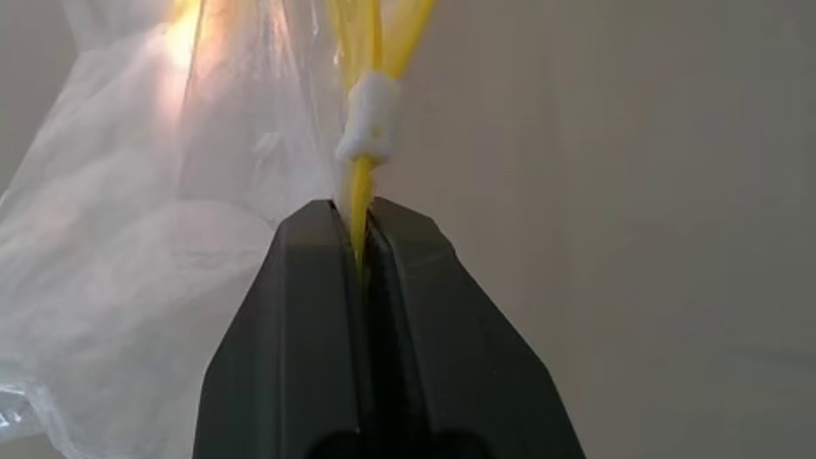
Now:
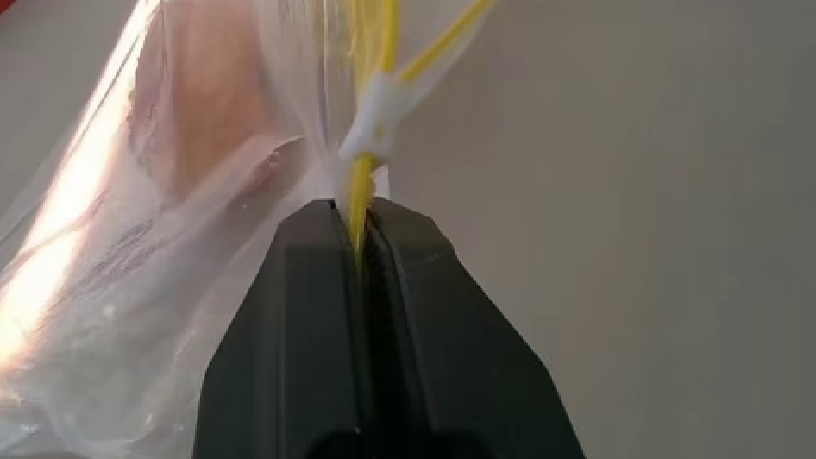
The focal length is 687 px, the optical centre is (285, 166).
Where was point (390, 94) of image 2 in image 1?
moved
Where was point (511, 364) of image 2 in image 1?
on the gripper
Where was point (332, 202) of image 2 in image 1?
on the gripper
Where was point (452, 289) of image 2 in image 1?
on the gripper
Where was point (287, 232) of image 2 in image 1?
on the gripper
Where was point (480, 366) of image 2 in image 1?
on the gripper
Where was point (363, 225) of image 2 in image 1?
on the gripper
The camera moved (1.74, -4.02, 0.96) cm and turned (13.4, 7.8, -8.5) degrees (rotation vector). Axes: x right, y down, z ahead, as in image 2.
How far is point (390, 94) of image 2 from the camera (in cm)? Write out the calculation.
Same point in image 1: it moved, so can't triangulate
Depth ≈ 8.9 cm
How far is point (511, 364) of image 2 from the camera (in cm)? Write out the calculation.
Same point in image 1: it moves with the camera, so can't triangulate
Depth ≈ 6.4 cm
